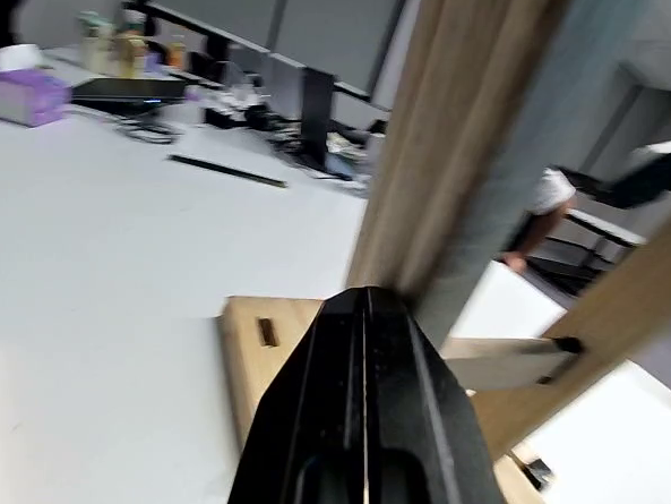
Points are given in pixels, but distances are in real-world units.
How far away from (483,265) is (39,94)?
68.6cm

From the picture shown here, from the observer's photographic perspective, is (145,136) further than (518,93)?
Yes

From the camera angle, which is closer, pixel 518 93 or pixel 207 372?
pixel 518 93

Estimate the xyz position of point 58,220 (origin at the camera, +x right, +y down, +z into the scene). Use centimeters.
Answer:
(-27.0, -3.0, 35.4)

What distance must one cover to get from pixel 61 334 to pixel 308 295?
0.691 ft

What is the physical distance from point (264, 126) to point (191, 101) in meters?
0.320

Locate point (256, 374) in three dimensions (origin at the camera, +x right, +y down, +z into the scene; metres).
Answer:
(-0.052, 0.081, 0.224)

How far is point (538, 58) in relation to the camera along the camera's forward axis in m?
0.064

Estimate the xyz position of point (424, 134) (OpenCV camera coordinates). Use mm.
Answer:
(23, -30, 88)

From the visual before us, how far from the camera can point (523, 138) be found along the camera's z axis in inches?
2.83

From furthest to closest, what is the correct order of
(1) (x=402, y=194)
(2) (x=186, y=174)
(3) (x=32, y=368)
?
(2) (x=186, y=174), (3) (x=32, y=368), (1) (x=402, y=194)

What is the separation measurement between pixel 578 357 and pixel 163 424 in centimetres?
22.6

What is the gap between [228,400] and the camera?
0.741 ft

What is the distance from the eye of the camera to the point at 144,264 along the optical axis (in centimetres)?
33.4

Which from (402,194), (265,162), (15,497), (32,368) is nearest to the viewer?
(402,194)

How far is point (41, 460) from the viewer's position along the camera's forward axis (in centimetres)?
16.7

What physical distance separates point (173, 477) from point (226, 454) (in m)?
0.028

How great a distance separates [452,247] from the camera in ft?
0.278

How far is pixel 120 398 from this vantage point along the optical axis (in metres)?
0.207

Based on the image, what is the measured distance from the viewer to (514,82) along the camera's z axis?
0.067m

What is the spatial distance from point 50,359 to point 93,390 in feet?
0.120

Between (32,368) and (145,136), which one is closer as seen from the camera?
(32,368)

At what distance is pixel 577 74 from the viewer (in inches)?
2.64
